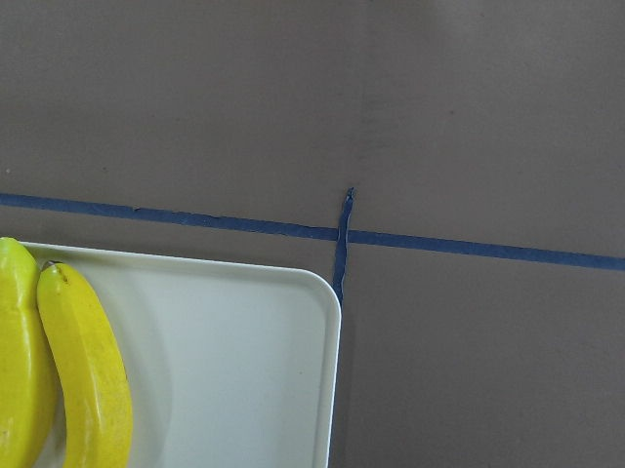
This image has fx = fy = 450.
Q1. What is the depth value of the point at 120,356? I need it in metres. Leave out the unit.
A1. 0.334

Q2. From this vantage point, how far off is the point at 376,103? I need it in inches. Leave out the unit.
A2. 14.7

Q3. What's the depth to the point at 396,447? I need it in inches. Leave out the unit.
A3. 13.0

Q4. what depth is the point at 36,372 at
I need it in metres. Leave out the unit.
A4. 0.311

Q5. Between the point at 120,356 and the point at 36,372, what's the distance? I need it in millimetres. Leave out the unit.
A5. 54

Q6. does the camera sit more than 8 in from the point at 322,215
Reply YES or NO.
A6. YES

